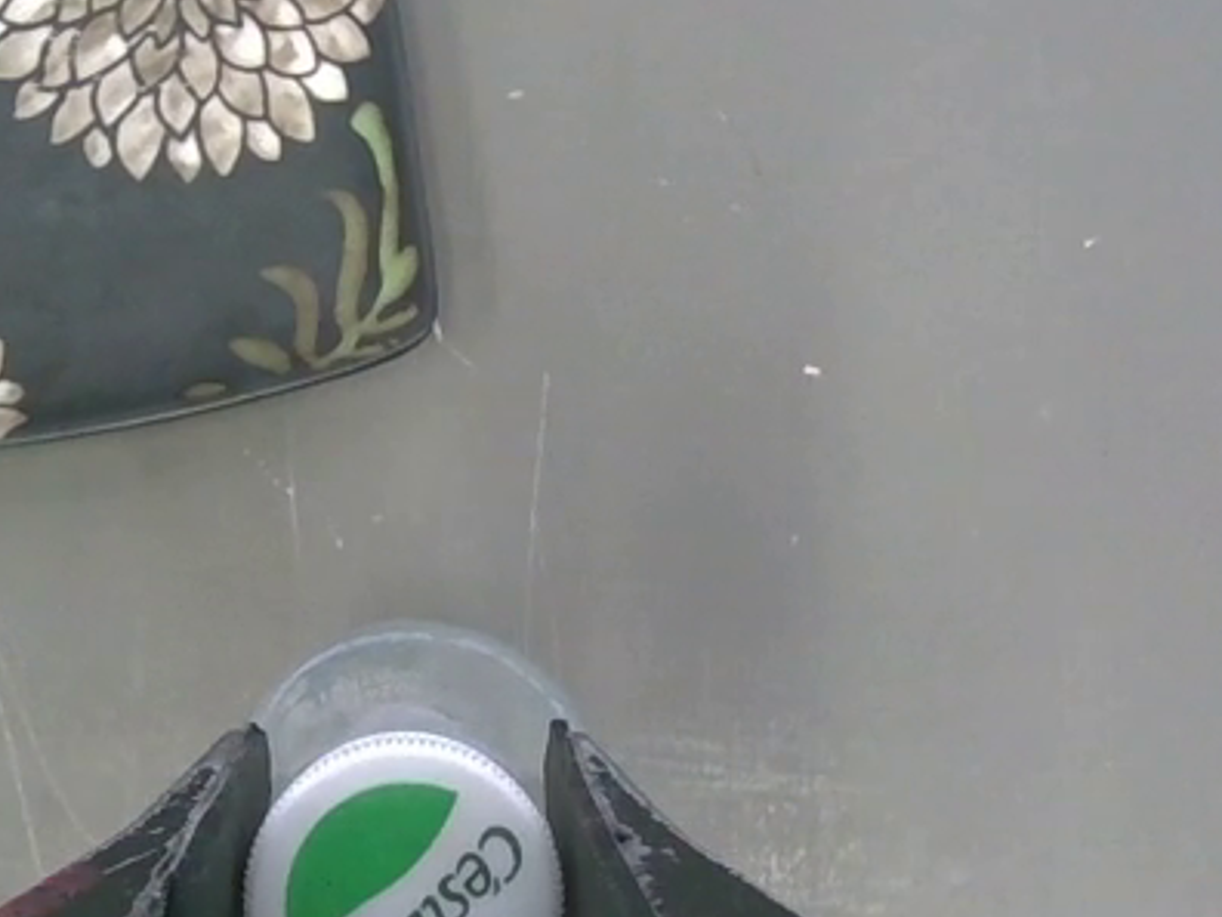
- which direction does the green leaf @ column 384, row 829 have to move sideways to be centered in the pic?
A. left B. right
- B
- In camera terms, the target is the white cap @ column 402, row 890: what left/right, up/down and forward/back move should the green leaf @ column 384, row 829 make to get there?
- Right by 0.2 centimeters; down by 0.6 centimeters; forward by 0.0 centimeters.
